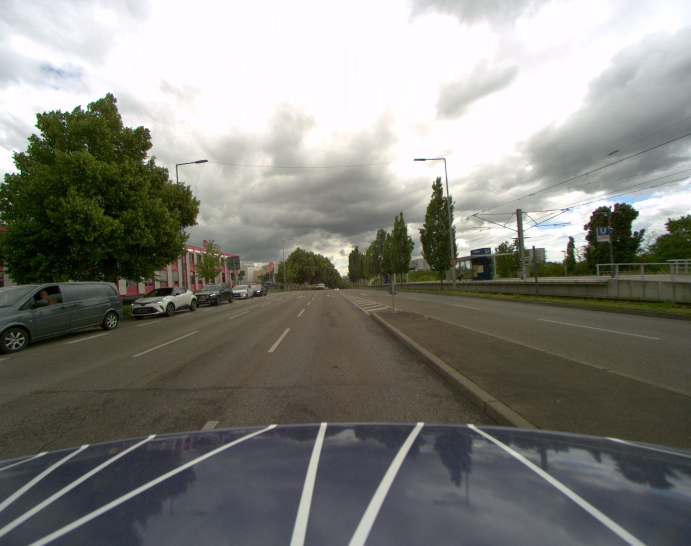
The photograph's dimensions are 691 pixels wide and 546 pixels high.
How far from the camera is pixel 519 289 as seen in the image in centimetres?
2508

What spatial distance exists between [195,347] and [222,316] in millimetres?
6847

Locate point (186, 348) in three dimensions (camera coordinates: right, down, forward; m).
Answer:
(-4.19, 1.97, 7.15)

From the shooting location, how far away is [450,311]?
519 inches

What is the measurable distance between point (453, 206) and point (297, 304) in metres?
16.9

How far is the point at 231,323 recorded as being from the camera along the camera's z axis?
11259 mm

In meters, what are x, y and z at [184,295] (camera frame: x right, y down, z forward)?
(-9.16, 1.31, 15.51)

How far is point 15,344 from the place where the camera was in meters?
6.72

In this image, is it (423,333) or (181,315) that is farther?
(181,315)

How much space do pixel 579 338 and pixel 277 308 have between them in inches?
534

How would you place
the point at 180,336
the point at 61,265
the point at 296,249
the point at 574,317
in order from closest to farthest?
the point at 180,336 → the point at 574,317 → the point at 61,265 → the point at 296,249

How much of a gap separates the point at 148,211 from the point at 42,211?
174 inches

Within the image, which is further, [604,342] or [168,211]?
[168,211]

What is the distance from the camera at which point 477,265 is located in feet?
111

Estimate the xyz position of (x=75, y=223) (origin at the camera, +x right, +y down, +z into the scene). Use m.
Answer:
(-11.53, -2.13, 11.42)

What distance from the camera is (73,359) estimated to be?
6208 millimetres

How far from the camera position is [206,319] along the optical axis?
1266cm

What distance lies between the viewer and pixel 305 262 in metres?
74.5

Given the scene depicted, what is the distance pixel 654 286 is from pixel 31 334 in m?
25.7

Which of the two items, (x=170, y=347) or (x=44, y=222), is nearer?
(x=170, y=347)

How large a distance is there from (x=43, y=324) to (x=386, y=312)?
11966 mm

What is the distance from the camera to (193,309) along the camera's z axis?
16.4m

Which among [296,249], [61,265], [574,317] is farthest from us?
[296,249]
